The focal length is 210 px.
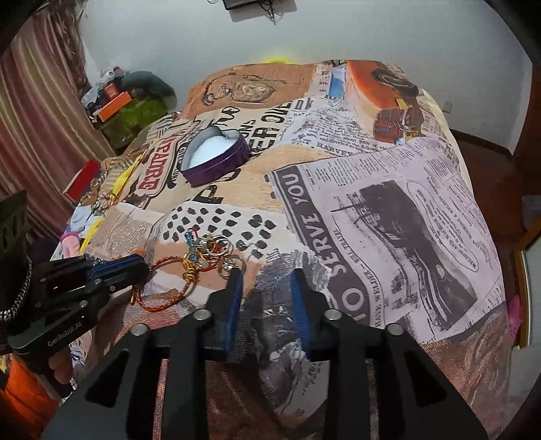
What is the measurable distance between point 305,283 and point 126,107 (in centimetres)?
173.5

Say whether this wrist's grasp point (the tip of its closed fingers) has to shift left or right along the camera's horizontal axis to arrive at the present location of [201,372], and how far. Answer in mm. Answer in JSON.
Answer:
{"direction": "left", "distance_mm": 21}

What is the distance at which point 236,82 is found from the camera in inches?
21.09

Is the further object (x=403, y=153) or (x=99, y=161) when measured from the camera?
(x=99, y=161)

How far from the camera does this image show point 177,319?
124 mm

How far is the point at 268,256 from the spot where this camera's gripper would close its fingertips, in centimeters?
3.5

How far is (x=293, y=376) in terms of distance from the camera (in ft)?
0.320

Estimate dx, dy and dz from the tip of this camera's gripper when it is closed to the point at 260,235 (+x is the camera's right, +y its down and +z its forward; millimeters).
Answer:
(-4, -26, 48)

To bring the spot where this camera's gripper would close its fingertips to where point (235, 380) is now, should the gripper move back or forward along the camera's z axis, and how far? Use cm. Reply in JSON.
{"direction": "back", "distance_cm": 3.8}

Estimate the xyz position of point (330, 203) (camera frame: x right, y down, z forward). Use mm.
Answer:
(66, -20, 201)

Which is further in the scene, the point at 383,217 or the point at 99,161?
the point at 99,161

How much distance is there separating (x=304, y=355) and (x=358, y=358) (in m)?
0.061

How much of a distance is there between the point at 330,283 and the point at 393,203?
0.411 ft

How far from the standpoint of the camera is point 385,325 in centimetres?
11.9

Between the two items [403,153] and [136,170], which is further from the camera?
[136,170]

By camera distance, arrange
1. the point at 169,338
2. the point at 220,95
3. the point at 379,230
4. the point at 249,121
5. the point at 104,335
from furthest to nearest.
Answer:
the point at 220,95 → the point at 249,121 → the point at 379,230 → the point at 104,335 → the point at 169,338

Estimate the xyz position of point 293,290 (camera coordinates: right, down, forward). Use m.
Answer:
(0.016, 0.036, 0.108)

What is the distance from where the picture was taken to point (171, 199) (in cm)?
29.3

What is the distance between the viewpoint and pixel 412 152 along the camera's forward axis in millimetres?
230

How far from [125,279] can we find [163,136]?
0.489 m

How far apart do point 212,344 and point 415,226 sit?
0.683 feet

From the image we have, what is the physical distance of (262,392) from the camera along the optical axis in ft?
0.291

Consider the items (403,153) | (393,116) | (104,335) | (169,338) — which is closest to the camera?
(169,338)

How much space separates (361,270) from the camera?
139 mm

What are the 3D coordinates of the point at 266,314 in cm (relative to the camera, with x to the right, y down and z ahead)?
(0.2, 5.6, 12.1)

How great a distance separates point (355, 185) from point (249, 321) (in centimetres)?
17.9

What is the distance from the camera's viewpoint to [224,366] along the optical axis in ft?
0.312
